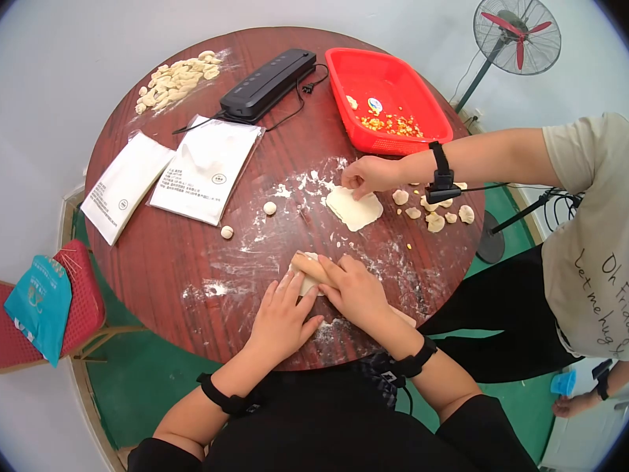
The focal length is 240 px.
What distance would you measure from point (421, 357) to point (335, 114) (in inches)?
21.48

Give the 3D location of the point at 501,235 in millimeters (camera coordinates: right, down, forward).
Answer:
(1094, -4, 1112)

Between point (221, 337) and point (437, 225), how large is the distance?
0.480 meters

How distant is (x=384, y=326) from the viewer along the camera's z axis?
1.071 feet

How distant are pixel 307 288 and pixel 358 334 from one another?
123 millimetres

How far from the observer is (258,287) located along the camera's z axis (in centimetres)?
40.6

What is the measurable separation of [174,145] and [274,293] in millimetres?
417

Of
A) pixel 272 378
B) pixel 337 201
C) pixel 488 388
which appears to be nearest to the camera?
pixel 272 378

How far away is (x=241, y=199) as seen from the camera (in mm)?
450

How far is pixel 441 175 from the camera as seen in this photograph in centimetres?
36.0

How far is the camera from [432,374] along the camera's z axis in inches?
10.93

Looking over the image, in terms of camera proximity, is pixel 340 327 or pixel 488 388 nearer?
pixel 340 327

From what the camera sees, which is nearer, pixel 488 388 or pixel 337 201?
pixel 337 201

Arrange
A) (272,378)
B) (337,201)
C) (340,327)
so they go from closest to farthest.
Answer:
(272,378)
(340,327)
(337,201)

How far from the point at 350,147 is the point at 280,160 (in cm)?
16.2

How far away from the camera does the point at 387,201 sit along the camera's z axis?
49.5cm

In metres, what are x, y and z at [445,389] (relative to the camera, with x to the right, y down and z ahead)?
(0.187, 0.216, 0.256)

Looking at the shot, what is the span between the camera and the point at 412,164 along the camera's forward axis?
0.373 m

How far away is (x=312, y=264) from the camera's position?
0.405 m

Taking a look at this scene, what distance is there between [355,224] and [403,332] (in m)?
0.222

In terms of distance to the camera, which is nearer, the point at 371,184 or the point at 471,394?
the point at 471,394

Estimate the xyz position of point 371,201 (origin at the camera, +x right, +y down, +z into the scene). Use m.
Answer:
(0.117, -0.070, 0.486)

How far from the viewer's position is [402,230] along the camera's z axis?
0.478m
